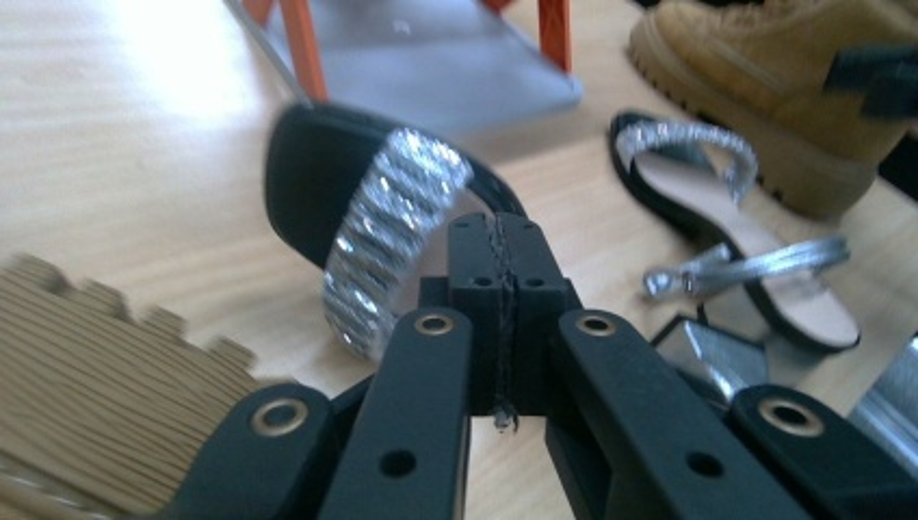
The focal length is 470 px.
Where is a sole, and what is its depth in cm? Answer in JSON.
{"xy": [817, 183], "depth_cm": 37.6}
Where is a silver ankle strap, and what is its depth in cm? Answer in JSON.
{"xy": [713, 271], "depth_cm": 24.8}
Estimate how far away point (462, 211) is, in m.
0.168
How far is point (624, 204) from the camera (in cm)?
34.2
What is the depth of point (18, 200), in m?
0.219
